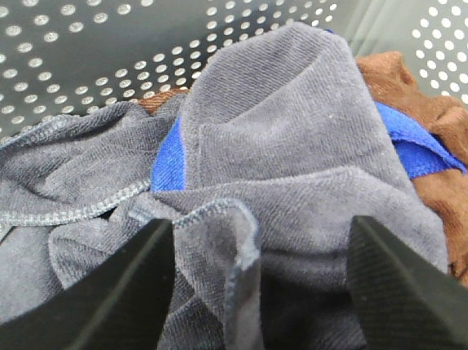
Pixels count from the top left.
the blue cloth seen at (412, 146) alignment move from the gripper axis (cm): right: 7.3, up: 0.2
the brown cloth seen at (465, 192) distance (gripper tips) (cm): 12.1
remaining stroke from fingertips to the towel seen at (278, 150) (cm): 5.2
